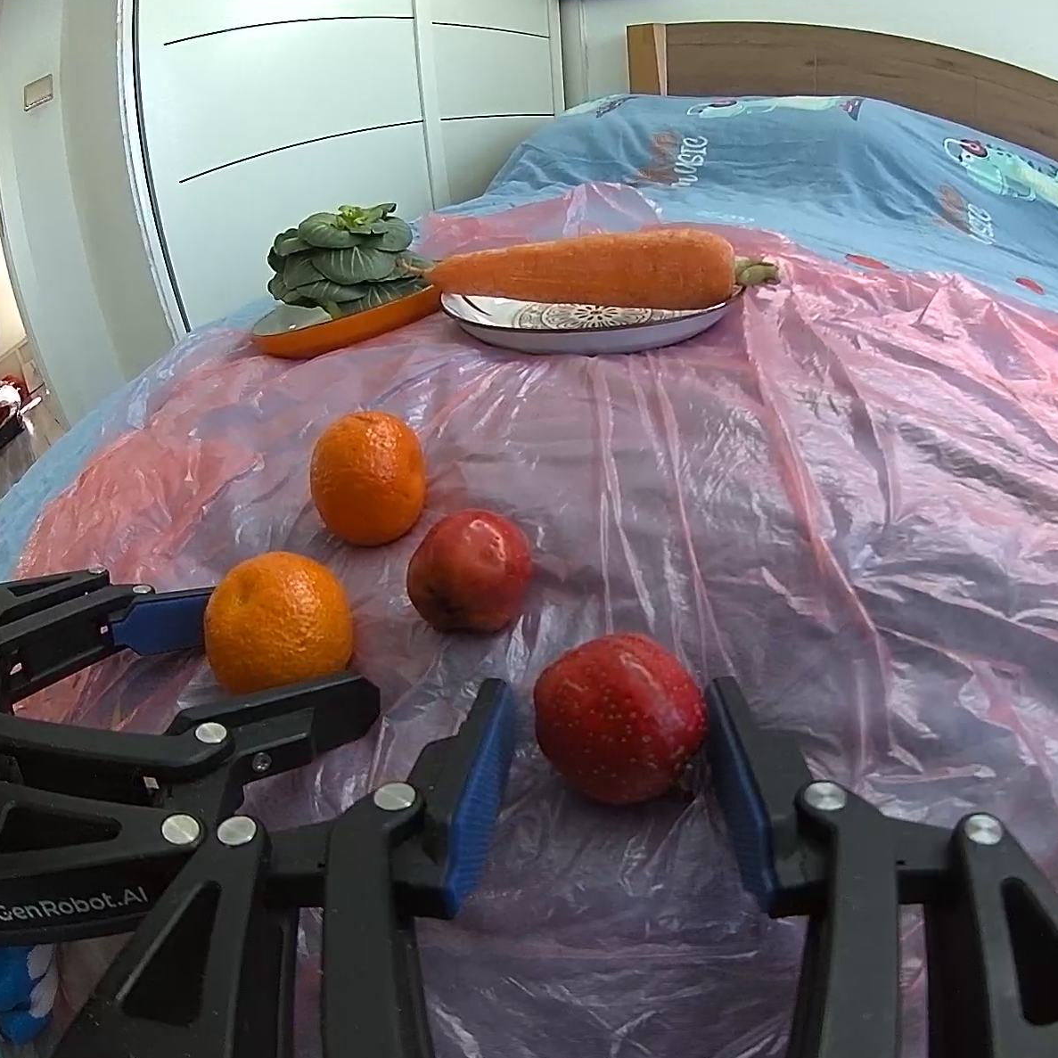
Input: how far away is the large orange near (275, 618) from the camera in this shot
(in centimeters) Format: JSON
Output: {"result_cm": 11.6}
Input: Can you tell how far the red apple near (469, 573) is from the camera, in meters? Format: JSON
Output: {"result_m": 0.129}
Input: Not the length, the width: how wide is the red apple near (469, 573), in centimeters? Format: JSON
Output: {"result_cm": 3.2}
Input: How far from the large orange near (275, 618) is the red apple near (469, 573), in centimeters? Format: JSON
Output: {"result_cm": 5.1}
